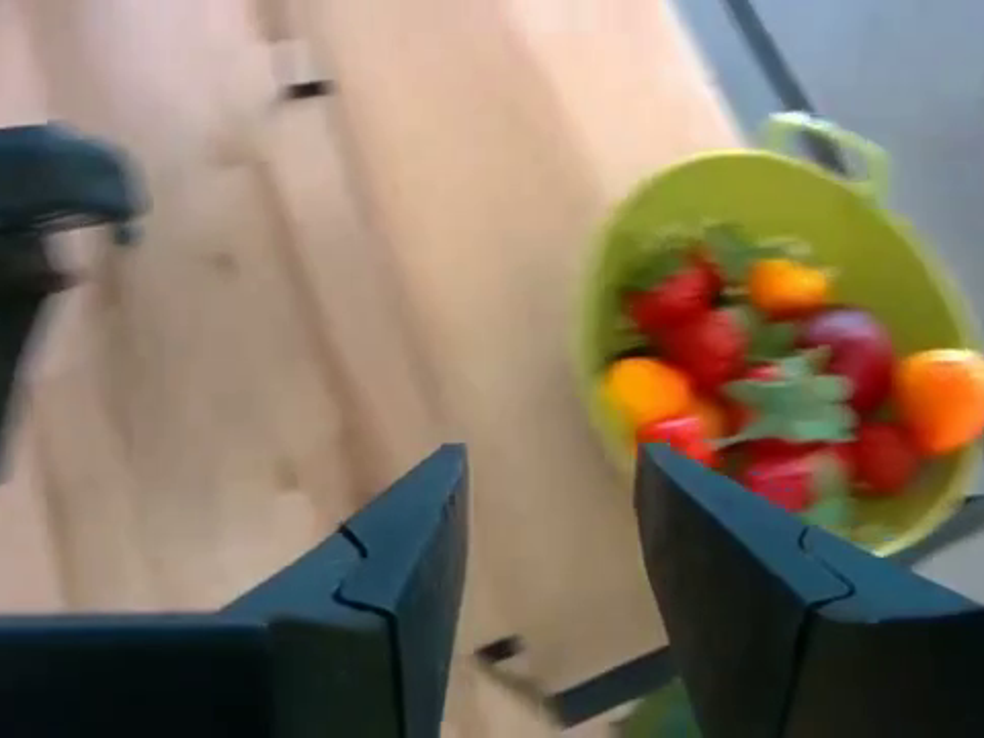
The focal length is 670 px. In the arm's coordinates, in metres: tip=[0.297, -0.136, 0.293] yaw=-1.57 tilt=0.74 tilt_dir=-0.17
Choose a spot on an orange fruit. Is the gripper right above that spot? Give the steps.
Orange fruit: at (950, 386)
Going straight down, the gripper lands at: (466, 561)
Error right in the image: about 0.151 m
Error up in the image: about 0.051 m
Image right, in the arm's axes = (cos(yaw), sin(yaw)) = (cos(-1.57), sin(-1.57)) = (0.001, -1.000)
Image up, in the arm's axes = (-sin(yaw), cos(yaw)) = (1.000, 0.001)
Move = error right * image right + error up * image up = 0.151 * (0.001, -1.000) + 0.051 * (1.000, 0.001) = (0.051, -0.151) m
Goal = tip + move = (0.297, -0.136) + (0.051, -0.151) = (0.348, -0.287) m
Length of the move = sqrt(0.051^2 + (-0.151)^2) = 0.159 m
Lined up (within 0.02 m)? 0.159 >= 0.02, so no
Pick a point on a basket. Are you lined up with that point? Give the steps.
Basket: at (755, 187)
Going straight down, the gripper lands at: (466, 561)
Error right in the image: about 0.105 m
Error up in the image: about 0.138 m
Image right, in the arm's axes = (cos(yaw), sin(yaw)) = (cos(-1.57), sin(-1.57)) = (0.001, -1.000)
Image up, in the arm's axes = (-sin(yaw), cos(yaw)) = (1.000, 0.001)
Move = error right * image right + error up * image up = 0.105 * (0.001, -1.000) + 0.138 * (1.000, 0.001) = (0.138, -0.105) m
Goal = tip + move = (0.297, -0.136) + (0.138, -0.105) = (0.435, -0.241) m
Length of the move = sqrt(0.138^2 + (-0.105)^2) = 0.173 m
Lined up (within 0.02 m)? 0.173 >= 0.02, so no
